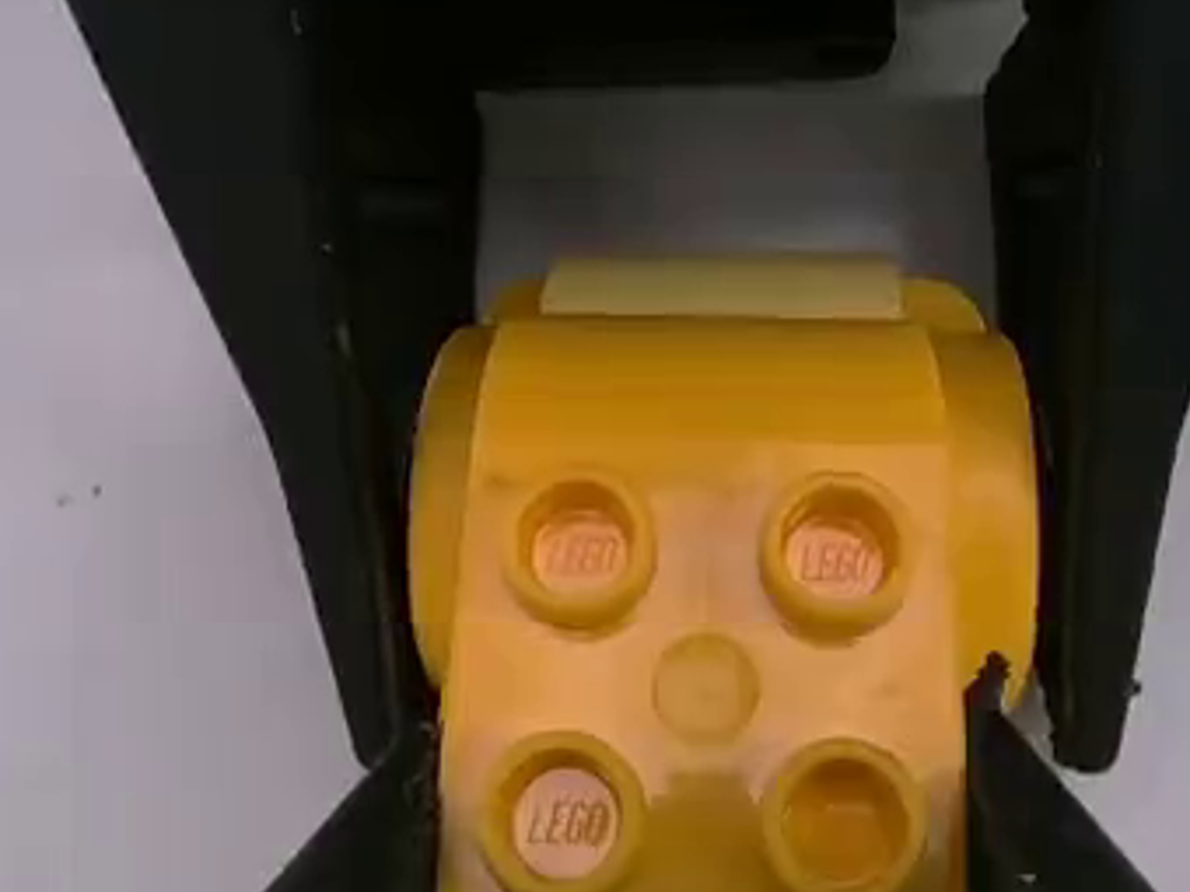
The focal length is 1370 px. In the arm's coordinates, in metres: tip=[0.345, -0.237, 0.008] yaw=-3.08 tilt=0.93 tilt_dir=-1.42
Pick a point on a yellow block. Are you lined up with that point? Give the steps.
Yellow block: at (722, 547)
Spot straight below the gripper: (701, 795)
Error right in the image ≈ 0.003 m
Error up in the image ≈ 0.014 m
Image right, in the arm's axes = (cos(yaw), sin(yaw)) = (cos(-3.08), sin(-3.08)) = (-0.998, -0.062)
Image up, in the arm's axes = (-sin(yaw), cos(yaw)) = (0.062, -0.998)
Move = error right × image right + error up × image up = 0.003 × (-0.998, -0.062) + 0.014 × (0.062, -0.998) = (-0.002, -0.014) m
New position = tip + move = (0.345, -0.237) + (-0.002, -0.014) = (0.343, -0.251) m
Length of the move = √((-0.002)² + (-0.014)²) = 0.014 m
Lined up (within 0.02 m)? 0.014 < 0.02, so yes
